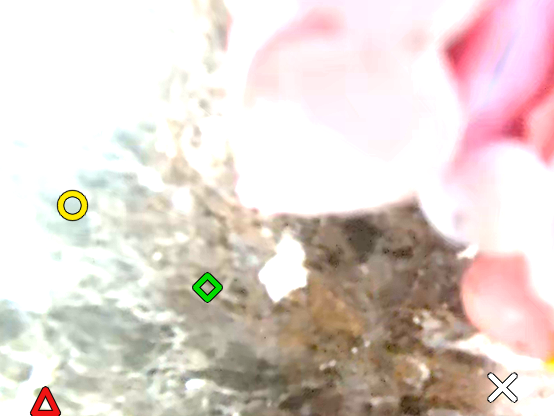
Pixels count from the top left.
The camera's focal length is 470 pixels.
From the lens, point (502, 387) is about eighty-seven millimetres away.
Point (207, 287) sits seventy-five millimetres from the camera.
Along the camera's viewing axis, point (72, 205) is sixty-eight millimetres out.
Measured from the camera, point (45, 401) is eighty-eight millimetres away.
